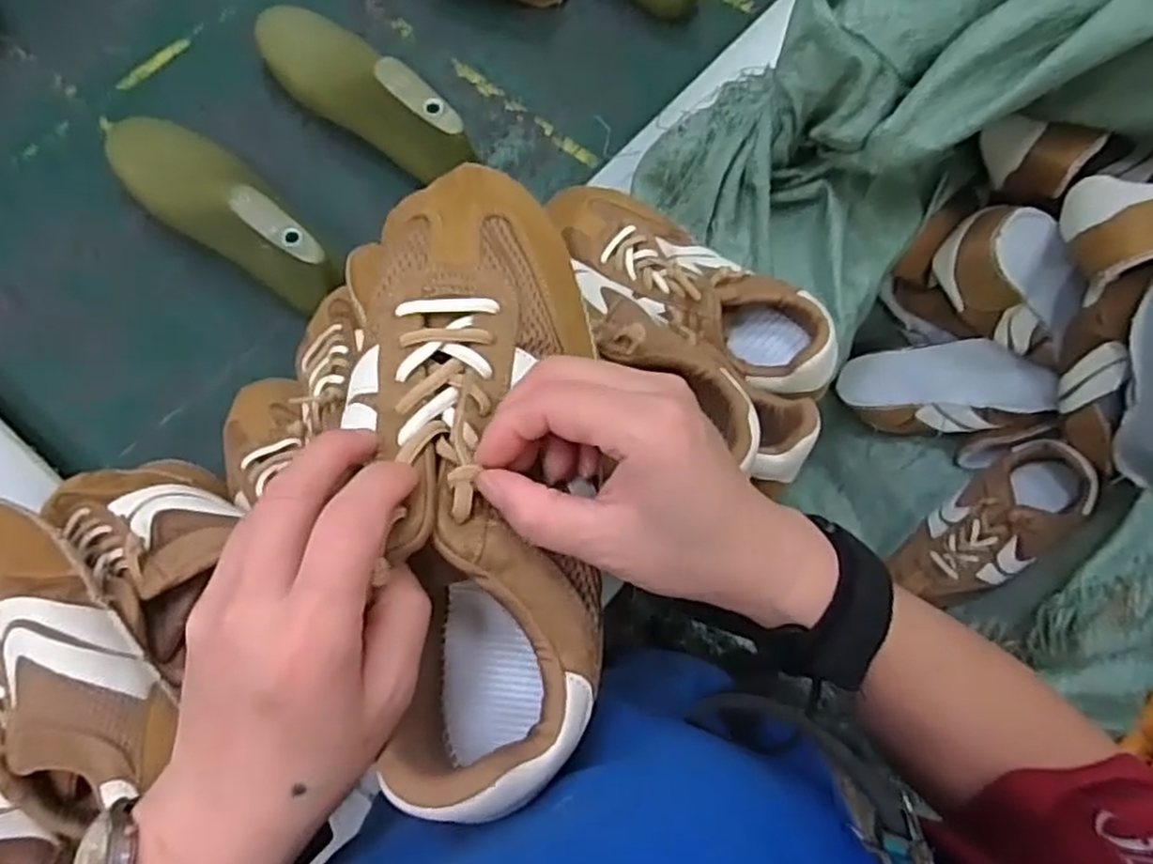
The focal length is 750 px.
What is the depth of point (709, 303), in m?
0.55
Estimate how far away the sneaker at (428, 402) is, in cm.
29.9
